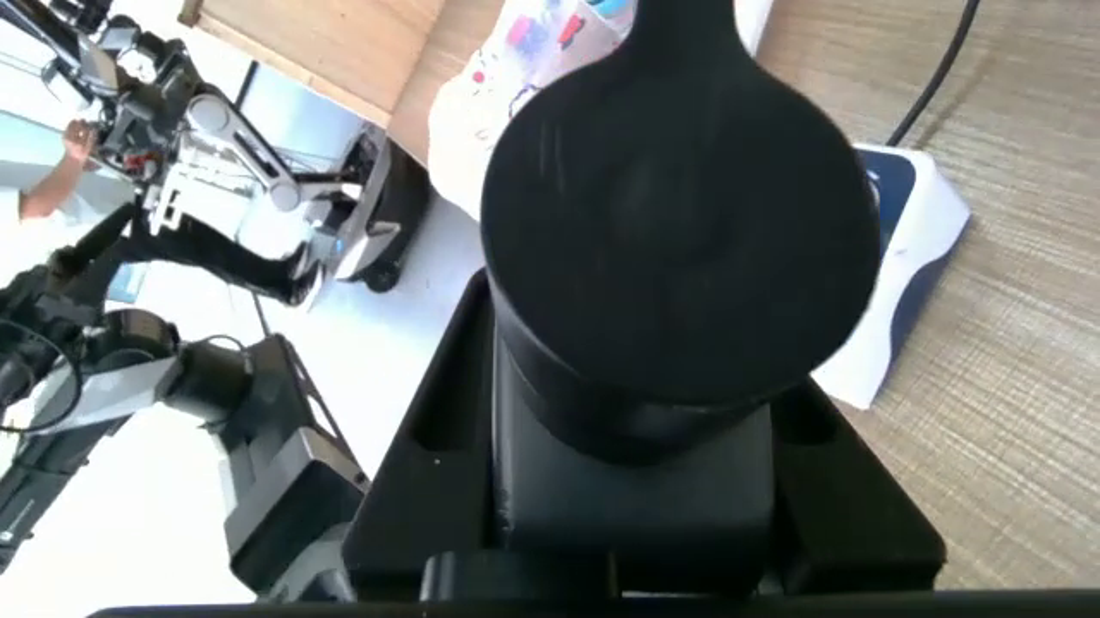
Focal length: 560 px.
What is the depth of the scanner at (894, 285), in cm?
25.4
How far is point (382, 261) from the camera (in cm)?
190.3
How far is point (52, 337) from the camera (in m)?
0.49
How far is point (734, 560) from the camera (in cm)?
7.1
